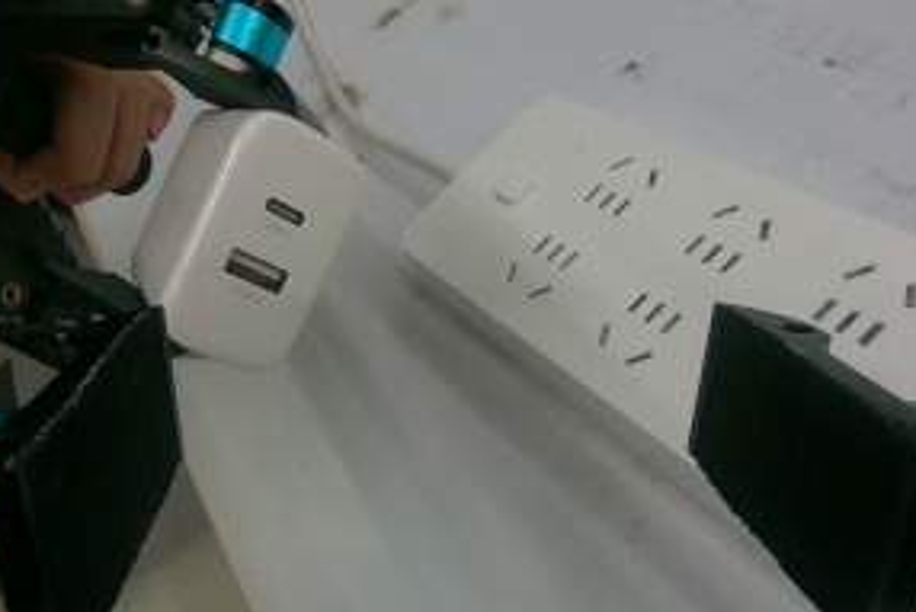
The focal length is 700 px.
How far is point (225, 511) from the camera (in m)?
0.288
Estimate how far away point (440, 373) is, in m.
0.271
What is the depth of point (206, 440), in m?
0.312
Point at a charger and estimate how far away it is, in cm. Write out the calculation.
Location: (254, 200)
Edge pixels: (186, 348), (294, 123)
Size in pixels = sqrt((294 - 186)^2 + (348 - 123)^2) = 250 px
True size: about 5.0 cm
Distance from the camera = focal length * true size / size in pixels = 700 * 5.0 / 250 = 14.0 cm
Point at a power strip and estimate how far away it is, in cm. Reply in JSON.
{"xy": [600, 232], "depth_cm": 23.2}
